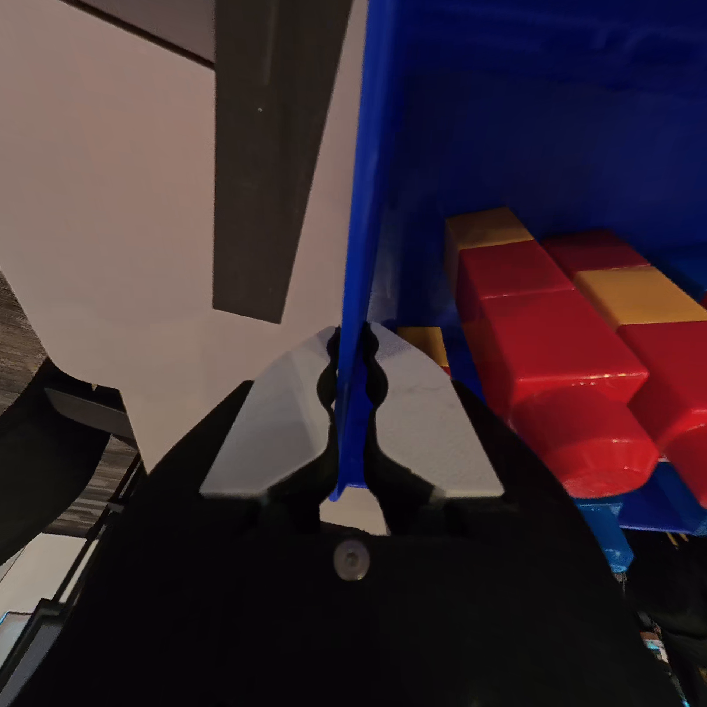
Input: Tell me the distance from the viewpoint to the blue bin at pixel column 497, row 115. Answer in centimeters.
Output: 12.7 centimeters
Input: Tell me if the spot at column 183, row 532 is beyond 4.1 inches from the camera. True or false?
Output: false
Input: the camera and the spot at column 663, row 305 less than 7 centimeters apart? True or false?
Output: false
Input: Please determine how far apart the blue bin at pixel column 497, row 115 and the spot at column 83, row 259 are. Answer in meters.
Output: 0.246 meters
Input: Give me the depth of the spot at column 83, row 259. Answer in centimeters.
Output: 18.9 centimeters
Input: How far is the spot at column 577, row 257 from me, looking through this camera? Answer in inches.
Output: 5.6 inches
